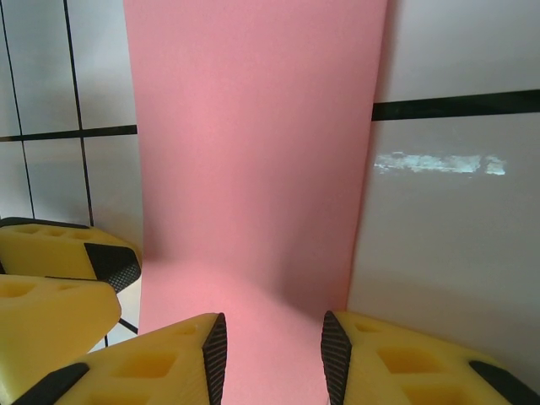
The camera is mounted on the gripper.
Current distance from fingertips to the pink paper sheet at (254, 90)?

6.9 centimeters

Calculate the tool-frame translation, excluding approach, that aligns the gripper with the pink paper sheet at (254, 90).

left 0.7 centimeters, then up 5.9 centimeters

